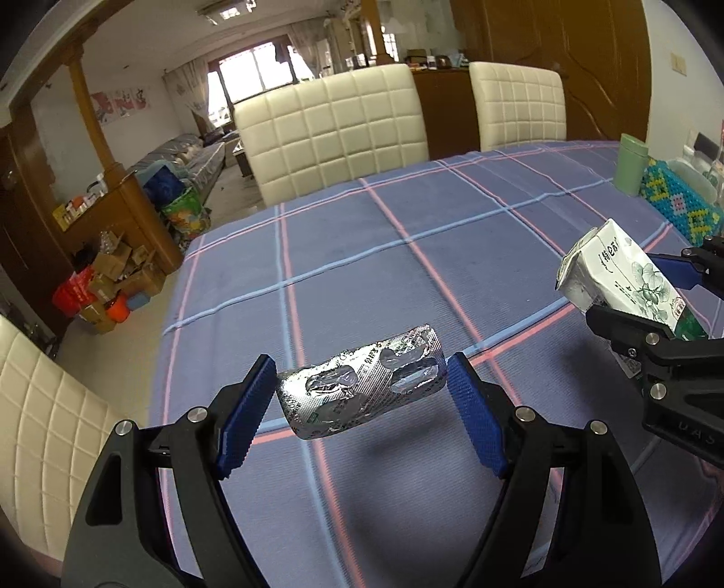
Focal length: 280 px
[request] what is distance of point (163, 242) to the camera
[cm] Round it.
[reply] 179 centimeters
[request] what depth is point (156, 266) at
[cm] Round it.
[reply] 180 centimeters
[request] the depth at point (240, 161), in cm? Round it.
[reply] 279 centimeters
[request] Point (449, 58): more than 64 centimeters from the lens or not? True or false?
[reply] true
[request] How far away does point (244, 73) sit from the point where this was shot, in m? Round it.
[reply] 3.89 meters
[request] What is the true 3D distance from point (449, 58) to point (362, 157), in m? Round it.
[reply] 1.86 meters
